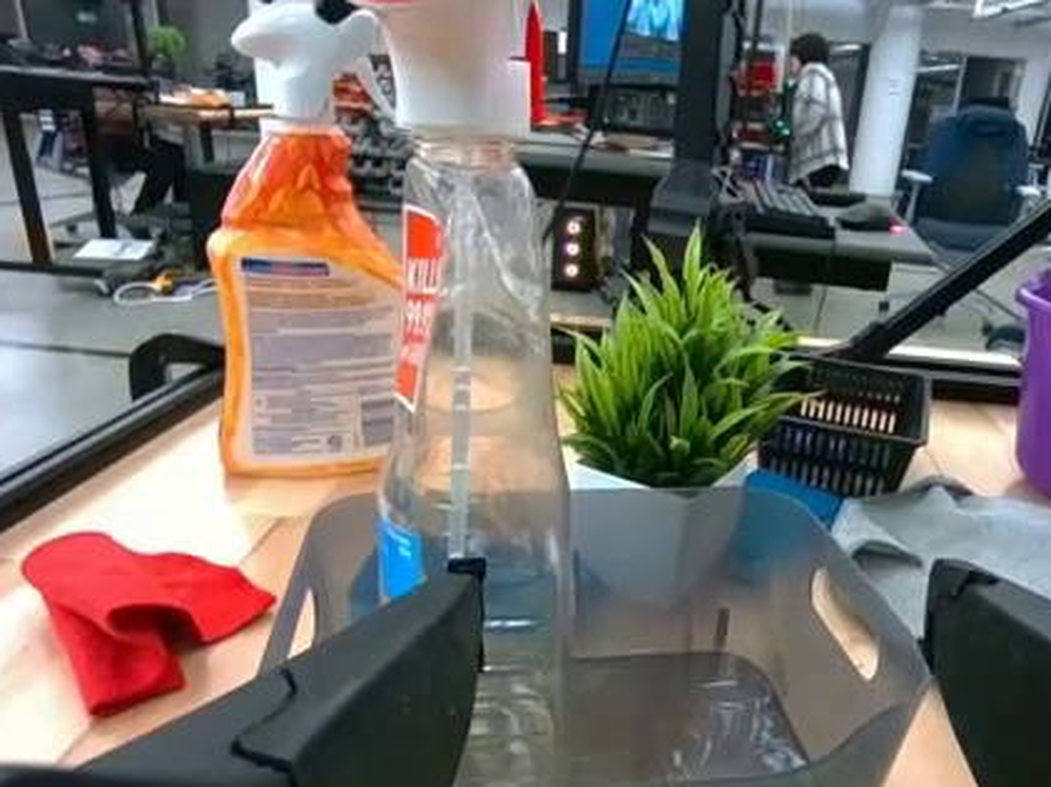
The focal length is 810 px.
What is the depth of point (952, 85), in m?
4.129
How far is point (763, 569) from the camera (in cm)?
33.8
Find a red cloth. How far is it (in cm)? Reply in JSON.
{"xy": [123, 596], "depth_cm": 31.9}
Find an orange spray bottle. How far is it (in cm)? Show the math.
Position in the image: (307, 267)
Edges: (209, 244), (373, 235)
Apparent size = sqrt((373 - 209)**2 + (244 - 235)**2) = 164 px
True size ~ 8.8 cm
Distance = focal length * true size / apparent size = 810 * 8.8 / 164 = 43.5 cm
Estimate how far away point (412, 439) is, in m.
0.215
